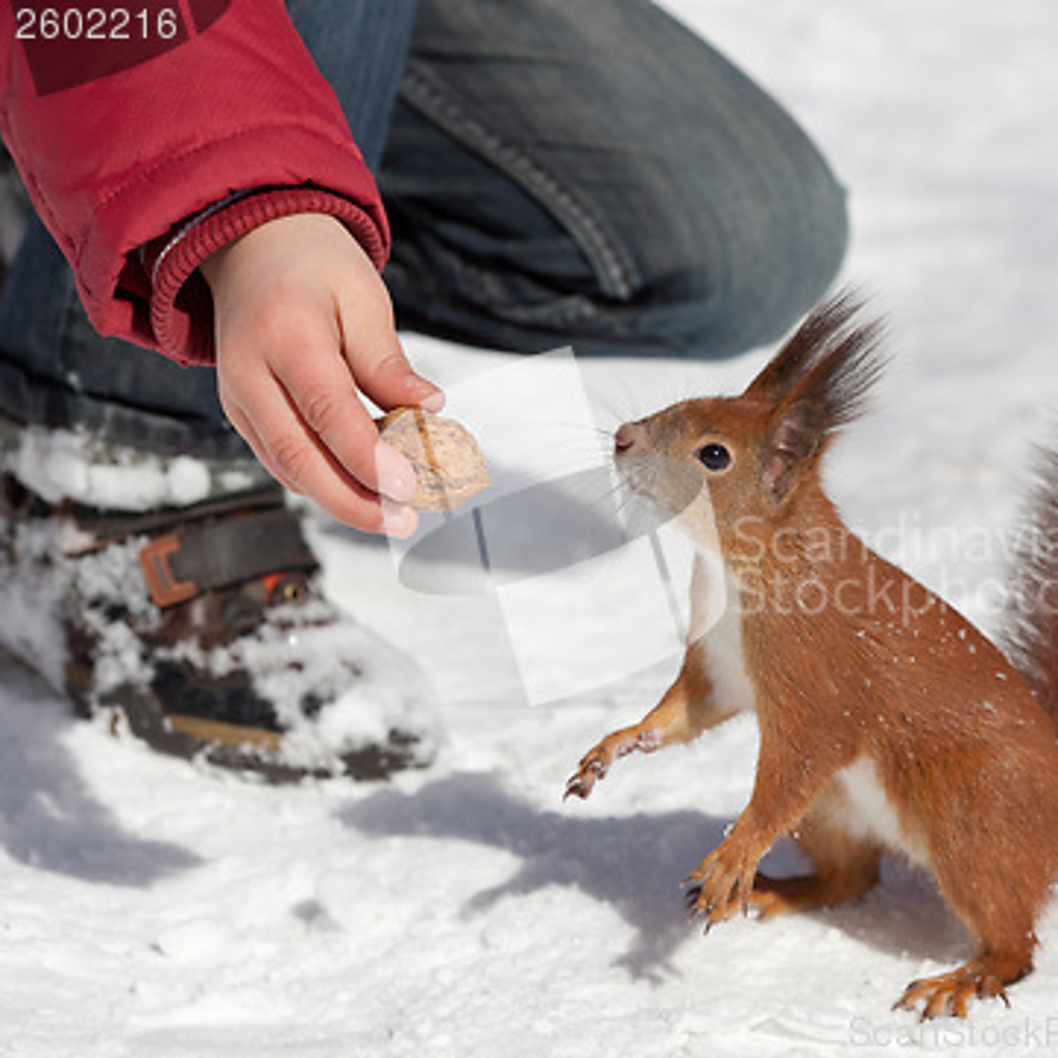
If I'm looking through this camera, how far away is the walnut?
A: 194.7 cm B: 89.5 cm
B

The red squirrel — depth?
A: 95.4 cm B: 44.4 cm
A

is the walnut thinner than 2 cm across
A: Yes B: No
B

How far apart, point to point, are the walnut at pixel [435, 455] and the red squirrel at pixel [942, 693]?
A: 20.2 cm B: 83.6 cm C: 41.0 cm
A

